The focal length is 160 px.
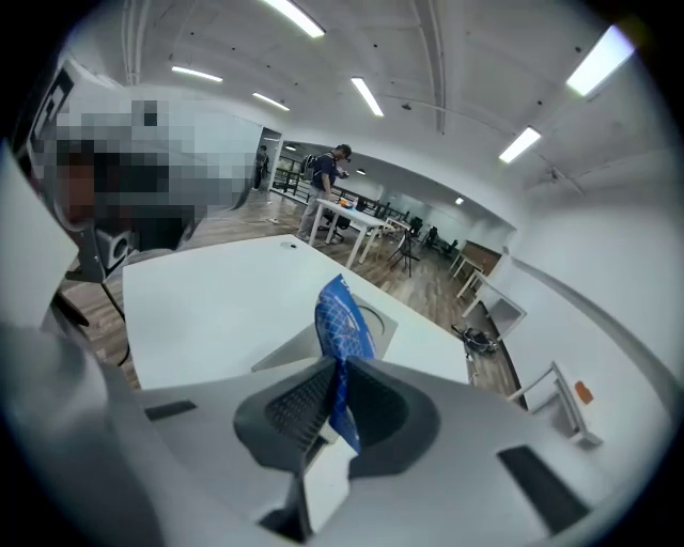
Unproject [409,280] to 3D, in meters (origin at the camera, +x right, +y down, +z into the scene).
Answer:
(1.230, 0.060, 2.847)

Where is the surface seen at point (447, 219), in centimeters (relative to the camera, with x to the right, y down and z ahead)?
(379.2, -210.2, 510.6)

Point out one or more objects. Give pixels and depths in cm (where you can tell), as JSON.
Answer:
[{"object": "grey tray", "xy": [289, 359]}, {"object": "blue packet", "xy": [343, 325]}, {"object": "table", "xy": [215, 309], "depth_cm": 25.3}]

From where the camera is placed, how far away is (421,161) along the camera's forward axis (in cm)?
324.8

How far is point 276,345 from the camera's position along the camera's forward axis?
0.25 meters

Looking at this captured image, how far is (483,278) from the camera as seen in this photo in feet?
7.70

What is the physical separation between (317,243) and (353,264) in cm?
78.3

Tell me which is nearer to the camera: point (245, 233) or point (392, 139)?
point (245, 233)

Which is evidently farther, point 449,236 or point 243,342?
point 449,236

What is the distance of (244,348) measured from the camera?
22.2cm

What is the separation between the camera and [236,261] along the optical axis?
0.39 metres

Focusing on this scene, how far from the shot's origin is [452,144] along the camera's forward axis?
8.990 ft

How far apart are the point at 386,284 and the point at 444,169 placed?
3317mm

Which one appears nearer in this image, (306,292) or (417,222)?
(306,292)

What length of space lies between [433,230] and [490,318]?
3.80m

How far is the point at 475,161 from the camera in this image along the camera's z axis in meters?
2.65

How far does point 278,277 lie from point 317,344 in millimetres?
256

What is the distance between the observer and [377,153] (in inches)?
142.67
